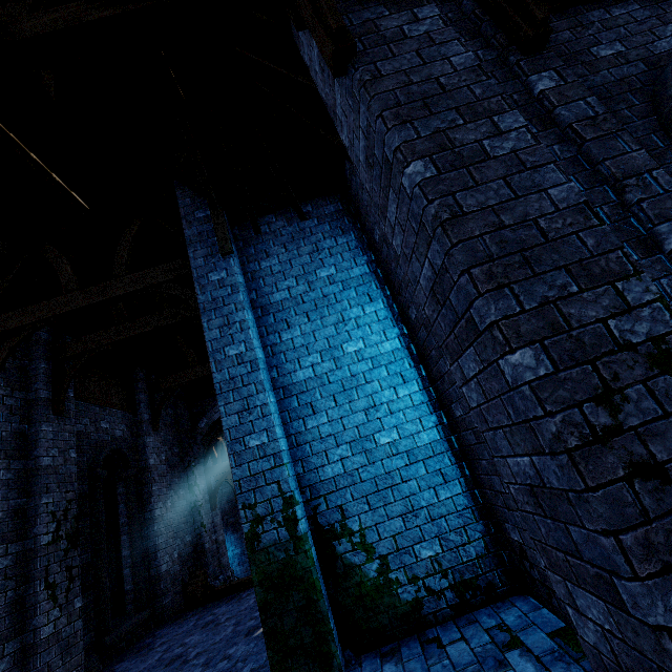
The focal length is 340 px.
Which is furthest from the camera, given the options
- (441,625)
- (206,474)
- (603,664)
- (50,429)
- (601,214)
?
(206,474)

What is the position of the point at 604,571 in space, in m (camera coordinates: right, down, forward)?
(1.37, 1.20, 1.71)

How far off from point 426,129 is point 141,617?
11.5 meters

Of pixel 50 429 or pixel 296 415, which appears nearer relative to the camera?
pixel 296 415

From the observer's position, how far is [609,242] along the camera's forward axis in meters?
2.14

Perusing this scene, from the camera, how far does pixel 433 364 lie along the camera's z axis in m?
5.01

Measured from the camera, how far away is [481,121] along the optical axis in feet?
8.45

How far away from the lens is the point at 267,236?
6.61 metres

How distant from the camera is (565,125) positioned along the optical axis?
3.12 m

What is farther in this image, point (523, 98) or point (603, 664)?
point (523, 98)

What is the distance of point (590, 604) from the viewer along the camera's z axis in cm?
194

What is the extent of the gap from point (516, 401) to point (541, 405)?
0.19 metres

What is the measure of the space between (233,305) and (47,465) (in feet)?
18.2

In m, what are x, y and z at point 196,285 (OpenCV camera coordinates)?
(-2.47, -0.91, 5.98)

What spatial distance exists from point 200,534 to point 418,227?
13.9 m

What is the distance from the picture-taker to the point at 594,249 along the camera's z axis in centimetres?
212

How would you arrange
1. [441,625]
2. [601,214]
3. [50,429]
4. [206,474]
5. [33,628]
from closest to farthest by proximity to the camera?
[601,214]
[441,625]
[33,628]
[50,429]
[206,474]

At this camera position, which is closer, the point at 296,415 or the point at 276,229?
the point at 296,415

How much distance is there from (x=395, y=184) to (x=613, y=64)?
9.36 feet

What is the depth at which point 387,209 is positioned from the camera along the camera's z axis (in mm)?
3168

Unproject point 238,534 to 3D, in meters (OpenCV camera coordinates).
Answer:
(-5.24, 10.73, 18.12)

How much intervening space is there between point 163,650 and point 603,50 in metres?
11.9

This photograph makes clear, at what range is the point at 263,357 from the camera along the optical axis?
556 centimetres
